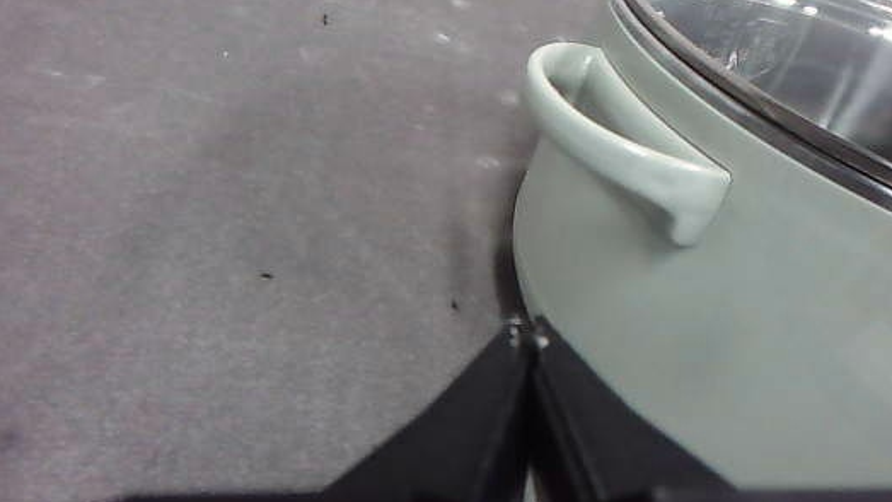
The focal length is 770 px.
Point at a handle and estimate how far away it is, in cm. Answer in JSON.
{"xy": [660, 168], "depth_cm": 20.1}
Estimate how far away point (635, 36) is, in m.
0.225
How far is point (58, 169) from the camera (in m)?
0.313
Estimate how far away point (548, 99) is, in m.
0.212
